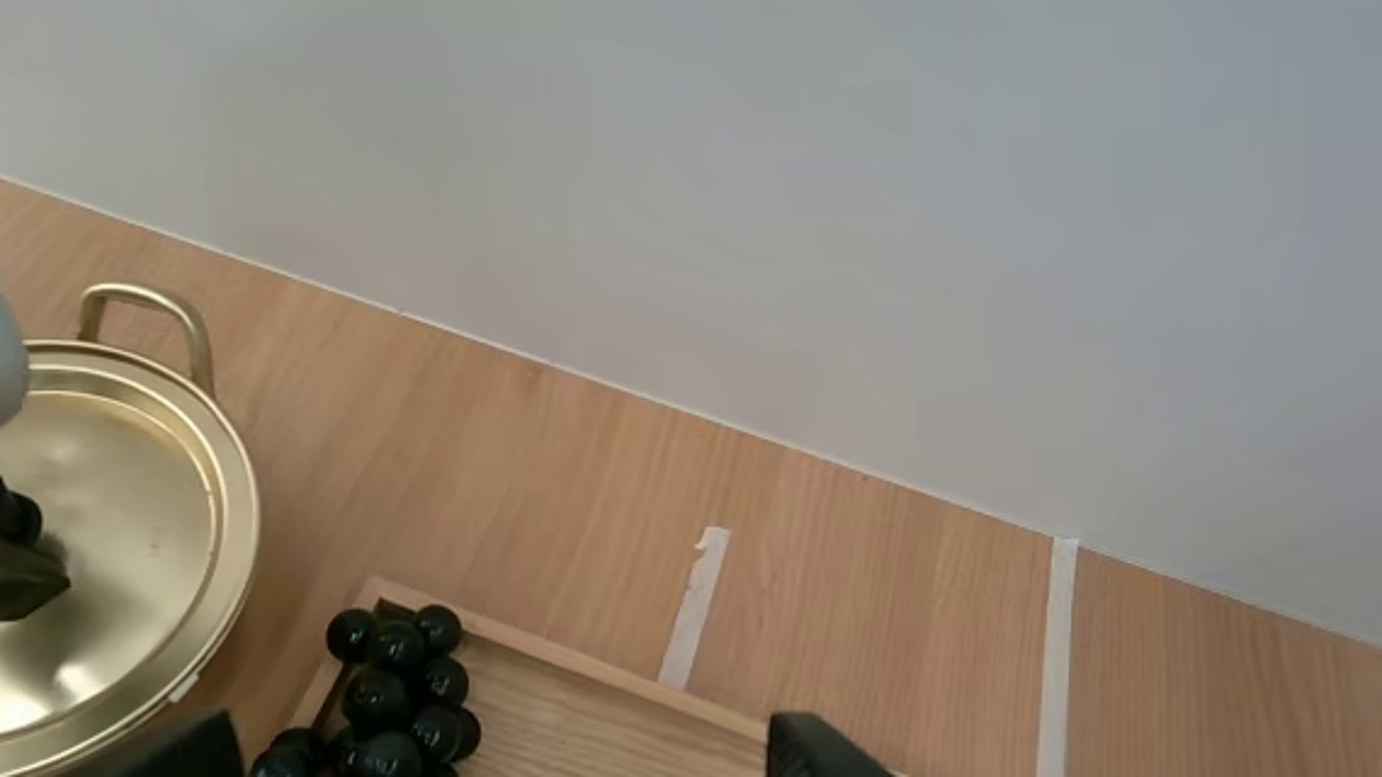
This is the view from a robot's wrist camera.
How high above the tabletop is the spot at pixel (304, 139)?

Approx. 4in

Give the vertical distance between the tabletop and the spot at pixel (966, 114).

Approx. 8in

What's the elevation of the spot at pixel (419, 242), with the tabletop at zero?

Approx. 2in

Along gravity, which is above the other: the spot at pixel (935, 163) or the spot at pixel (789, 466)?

The spot at pixel (935, 163)

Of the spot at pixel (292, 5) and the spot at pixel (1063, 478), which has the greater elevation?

The spot at pixel (292, 5)

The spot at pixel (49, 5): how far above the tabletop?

Approx. 5in

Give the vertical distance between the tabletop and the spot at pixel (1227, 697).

Approx. 0in

